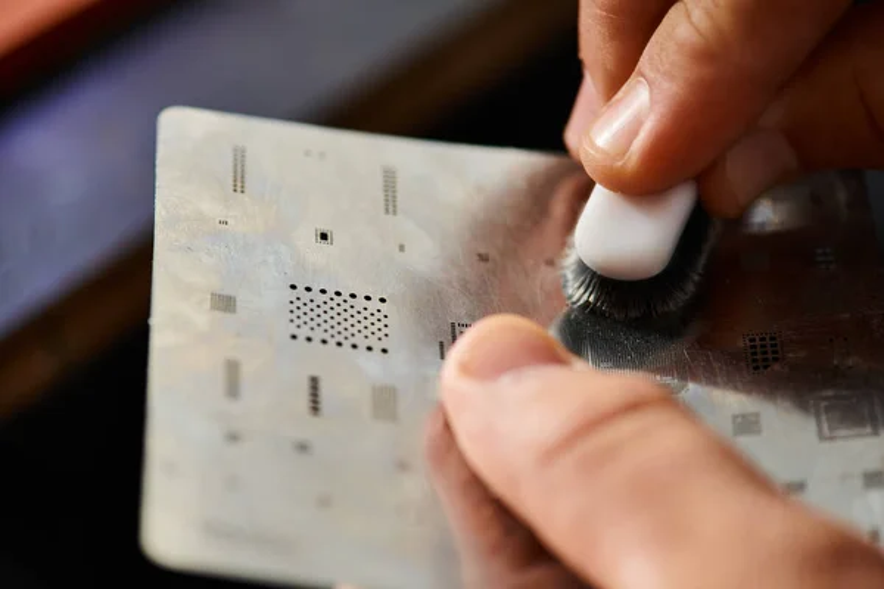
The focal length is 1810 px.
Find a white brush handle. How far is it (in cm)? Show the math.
Pixel: (632, 231)
Endpoints: (578, 254), (696, 202)
Span in pixels = √((696 - 578)² + (254 - 202)²) = 129 px
Real span ≈ 1.8 cm
Depth = focal length · real span / span in pixels = 1810 · 1.8 / 129 = 25.3 cm
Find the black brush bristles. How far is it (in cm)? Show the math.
Pixel: (644, 290)
Endpoints: (570, 305), (710, 249)
Span in pixels = √((710 - 570)² + (305 - 249)²) = 151 px
Real span ≈ 2.2 cm
Depth = focal length · real span / span in pixels = 1810 · 2.2 / 151 = 26.4 cm
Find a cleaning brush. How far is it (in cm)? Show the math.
Pixel: (638, 254)
Endpoints: (565, 293), (710, 217)
Span in pixels = √((710 - 565)² + (293 - 217)²) = 164 px
Real span ≈ 2.4 cm
Depth = focal length · real span / span in pixels = 1810 · 2.4 / 164 = 26.5 cm
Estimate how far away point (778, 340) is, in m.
0.26
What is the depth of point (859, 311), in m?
0.26
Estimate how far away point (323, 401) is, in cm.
23.8
